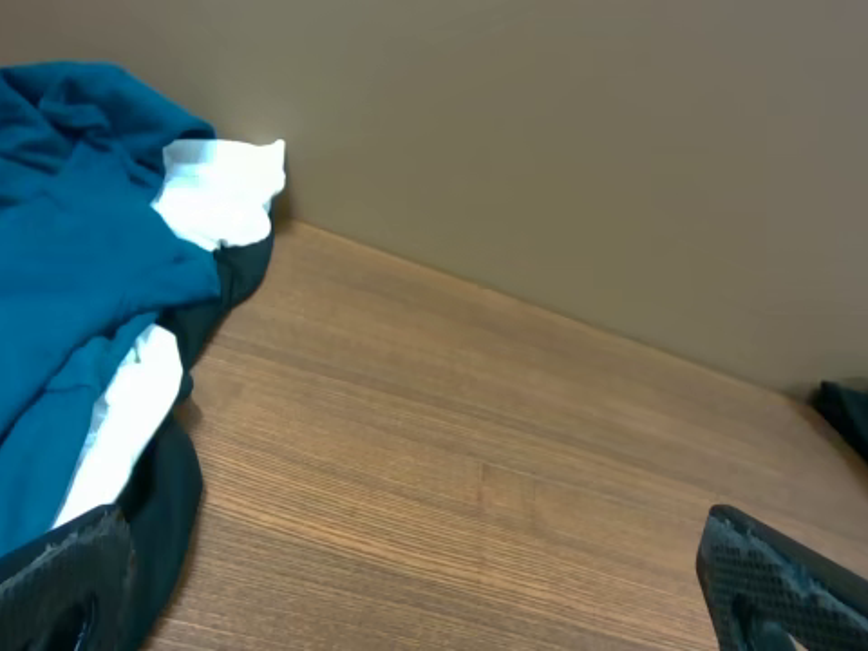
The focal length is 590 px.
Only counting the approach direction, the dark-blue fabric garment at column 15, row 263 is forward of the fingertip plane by 245 millimetres.
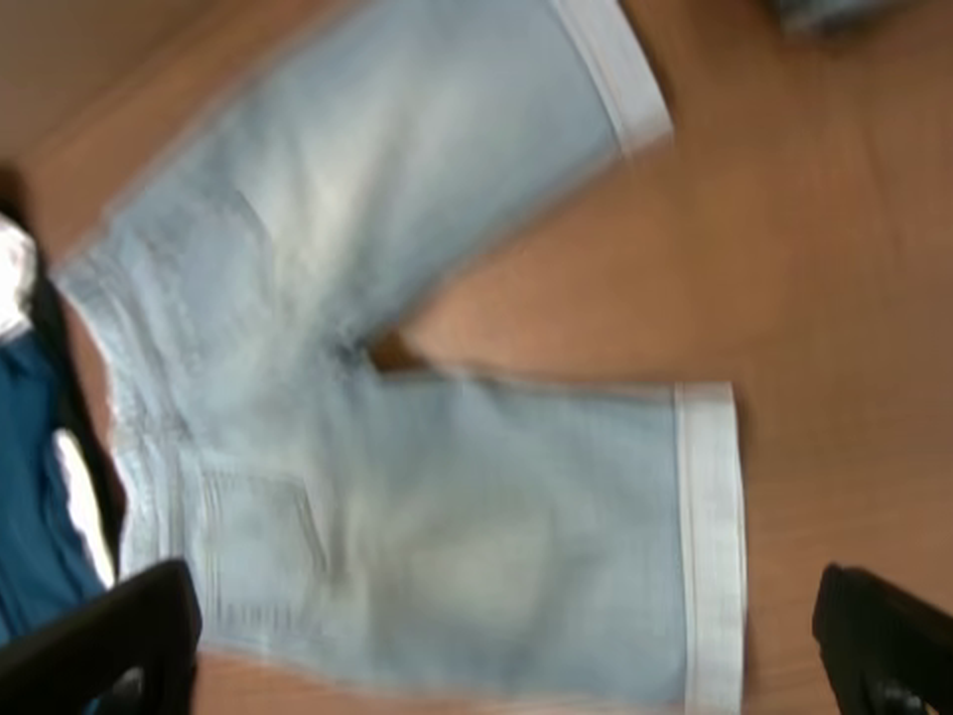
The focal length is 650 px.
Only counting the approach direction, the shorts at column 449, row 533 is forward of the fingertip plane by 300 millimetres.
